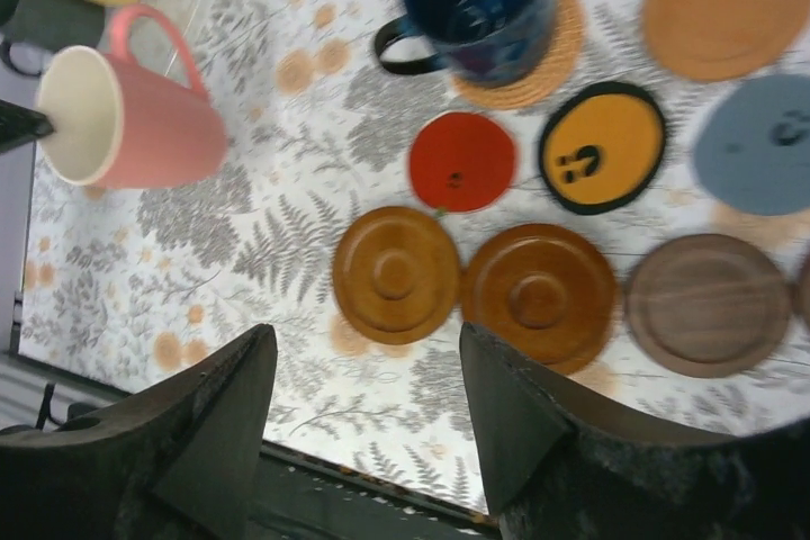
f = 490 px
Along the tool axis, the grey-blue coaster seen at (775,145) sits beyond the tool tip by 16 centimetres.
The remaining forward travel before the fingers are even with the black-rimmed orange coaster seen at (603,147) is 20 centimetres.
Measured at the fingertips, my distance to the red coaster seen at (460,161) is 25 centimetres.
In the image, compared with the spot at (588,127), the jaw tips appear lower.
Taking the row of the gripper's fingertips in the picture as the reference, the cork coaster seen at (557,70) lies above it.
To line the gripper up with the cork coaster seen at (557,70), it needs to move 13 centimetres right.
